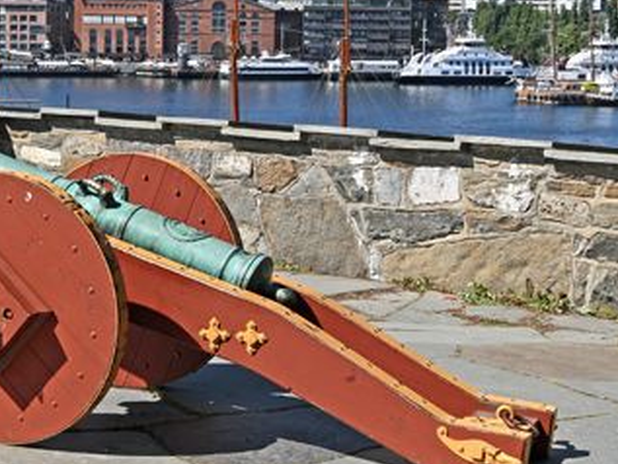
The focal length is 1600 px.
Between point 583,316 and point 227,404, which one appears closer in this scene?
point 227,404

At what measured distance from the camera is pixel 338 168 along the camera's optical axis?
7.64 metres

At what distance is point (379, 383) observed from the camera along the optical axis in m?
4.14

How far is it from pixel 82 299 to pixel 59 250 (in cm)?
14

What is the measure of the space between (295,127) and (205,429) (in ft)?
10.5

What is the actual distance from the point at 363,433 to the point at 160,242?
799mm

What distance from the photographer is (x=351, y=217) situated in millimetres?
7622

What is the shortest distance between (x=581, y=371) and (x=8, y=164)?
6.92 feet

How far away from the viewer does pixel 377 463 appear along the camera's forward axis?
4.40m

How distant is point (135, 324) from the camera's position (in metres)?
4.59

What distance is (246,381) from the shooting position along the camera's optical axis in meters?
5.37

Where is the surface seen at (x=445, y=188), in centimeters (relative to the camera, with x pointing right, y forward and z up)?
(62, 735, 20)

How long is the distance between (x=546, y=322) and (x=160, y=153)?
8.22 feet

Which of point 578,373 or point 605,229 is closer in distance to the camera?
point 578,373

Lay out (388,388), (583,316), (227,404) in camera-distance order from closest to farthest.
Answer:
(388,388) < (227,404) < (583,316)

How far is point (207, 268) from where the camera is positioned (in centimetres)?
442

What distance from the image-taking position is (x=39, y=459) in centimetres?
431

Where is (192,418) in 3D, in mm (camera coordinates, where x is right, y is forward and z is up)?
(-353, 4835, -562)

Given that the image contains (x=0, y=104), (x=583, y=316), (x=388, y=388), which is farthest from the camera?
(x=0, y=104)

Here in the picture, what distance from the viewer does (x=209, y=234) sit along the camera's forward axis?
4.79m

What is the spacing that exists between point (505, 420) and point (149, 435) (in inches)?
41.8

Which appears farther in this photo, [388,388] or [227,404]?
[227,404]

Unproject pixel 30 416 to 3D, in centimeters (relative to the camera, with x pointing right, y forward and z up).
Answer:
(-76, 433, -50)
